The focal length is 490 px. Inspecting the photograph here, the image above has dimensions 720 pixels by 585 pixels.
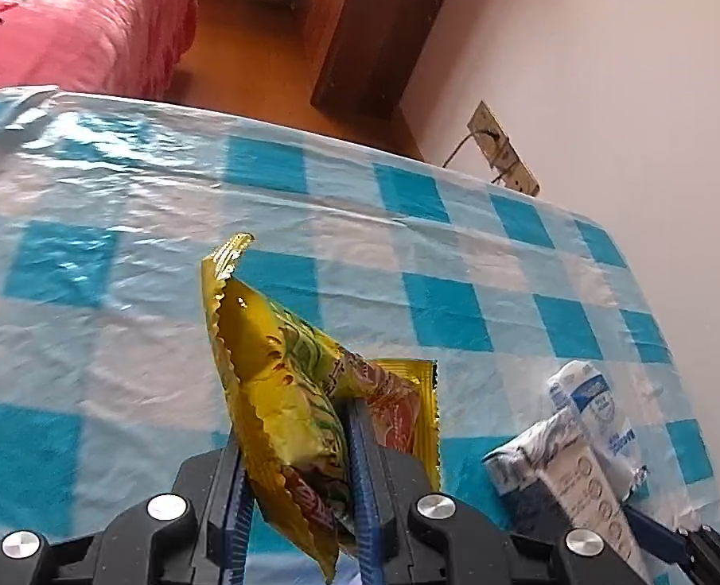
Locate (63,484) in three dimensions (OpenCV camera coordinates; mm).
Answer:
(-116, 78, 158)

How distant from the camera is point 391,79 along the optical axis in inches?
62.03

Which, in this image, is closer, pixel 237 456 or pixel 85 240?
pixel 237 456

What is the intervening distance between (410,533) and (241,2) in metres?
2.55

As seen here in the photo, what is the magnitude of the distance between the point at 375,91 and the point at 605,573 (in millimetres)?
1716

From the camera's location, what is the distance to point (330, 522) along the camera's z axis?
0.300 ft

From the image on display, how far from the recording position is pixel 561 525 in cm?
20.8

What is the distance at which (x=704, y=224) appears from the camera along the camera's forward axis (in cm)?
58.0

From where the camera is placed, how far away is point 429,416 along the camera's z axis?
0.14 meters

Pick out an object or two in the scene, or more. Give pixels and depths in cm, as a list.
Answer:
- yellow snack wrapper (293,409): 9.2 cm

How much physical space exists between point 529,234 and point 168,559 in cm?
39.7

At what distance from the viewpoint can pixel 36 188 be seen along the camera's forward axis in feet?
0.79

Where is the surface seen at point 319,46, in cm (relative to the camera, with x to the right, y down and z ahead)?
(-12.4, -86.4, 155.9)

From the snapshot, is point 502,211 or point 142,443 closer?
point 142,443

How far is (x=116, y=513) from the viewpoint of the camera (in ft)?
0.53

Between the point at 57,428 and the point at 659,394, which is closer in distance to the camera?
the point at 57,428

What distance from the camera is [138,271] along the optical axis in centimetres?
23.6

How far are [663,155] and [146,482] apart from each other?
0.81 meters
